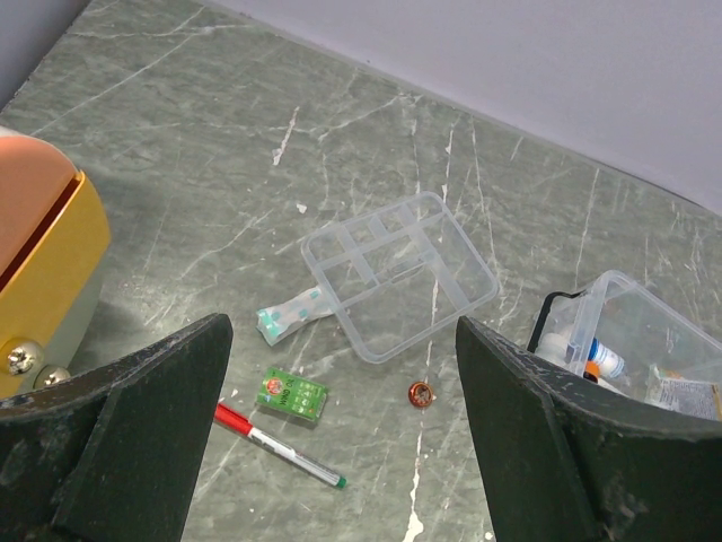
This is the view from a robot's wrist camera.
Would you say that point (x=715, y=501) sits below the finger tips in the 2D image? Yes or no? Yes
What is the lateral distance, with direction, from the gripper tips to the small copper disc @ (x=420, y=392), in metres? Right 0.061 metres
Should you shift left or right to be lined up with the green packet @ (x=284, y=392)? Left
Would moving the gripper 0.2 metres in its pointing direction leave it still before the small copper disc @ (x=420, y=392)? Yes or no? No
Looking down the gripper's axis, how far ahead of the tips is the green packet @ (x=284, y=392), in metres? 0.096 metres
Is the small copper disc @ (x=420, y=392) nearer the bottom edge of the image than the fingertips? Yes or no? Yes
